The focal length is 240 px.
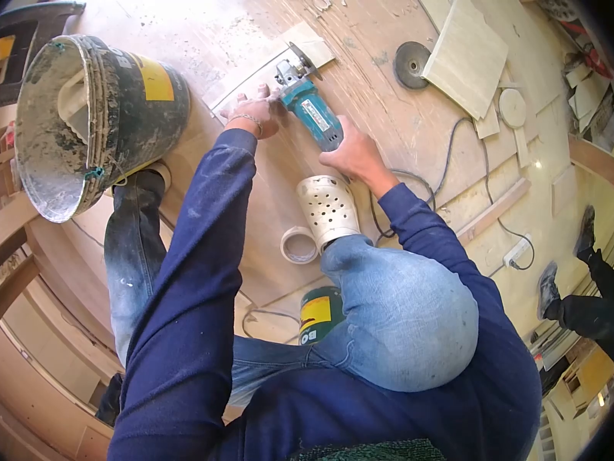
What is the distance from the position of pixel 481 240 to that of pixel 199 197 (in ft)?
2.658

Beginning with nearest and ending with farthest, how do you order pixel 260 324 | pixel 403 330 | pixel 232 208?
pixel 403 330, pixel 232 208, pixel 260 324

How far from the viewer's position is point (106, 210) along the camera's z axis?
0.388 metres

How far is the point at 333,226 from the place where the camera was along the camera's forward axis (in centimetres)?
50.7

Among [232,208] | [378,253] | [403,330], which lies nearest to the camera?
[403,330]

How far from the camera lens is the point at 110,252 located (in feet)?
1.188

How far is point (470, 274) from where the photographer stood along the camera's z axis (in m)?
0.279

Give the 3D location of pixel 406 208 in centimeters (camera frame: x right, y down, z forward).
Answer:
(15.4, -3.4, 34.5)

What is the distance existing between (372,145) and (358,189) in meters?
0.161

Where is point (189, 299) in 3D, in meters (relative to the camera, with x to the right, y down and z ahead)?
(-0.096, 0.058, 0.173)

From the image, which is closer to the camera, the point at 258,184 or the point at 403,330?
the point at 403,330

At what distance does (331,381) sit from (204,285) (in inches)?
6.81

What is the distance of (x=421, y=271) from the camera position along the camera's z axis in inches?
7.56

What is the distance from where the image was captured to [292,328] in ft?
2.562

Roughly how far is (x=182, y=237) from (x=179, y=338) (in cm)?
9.3

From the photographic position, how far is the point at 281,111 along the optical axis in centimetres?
45.8

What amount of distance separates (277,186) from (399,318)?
17.02 inches

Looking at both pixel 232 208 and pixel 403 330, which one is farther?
pixel 232 208

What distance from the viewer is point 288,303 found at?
727mm

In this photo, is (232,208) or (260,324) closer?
(232,208)

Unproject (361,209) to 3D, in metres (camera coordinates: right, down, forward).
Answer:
(0.133, -0.050, 0.564)

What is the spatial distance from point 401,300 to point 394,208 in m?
0.204

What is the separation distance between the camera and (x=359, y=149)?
1.237 feet
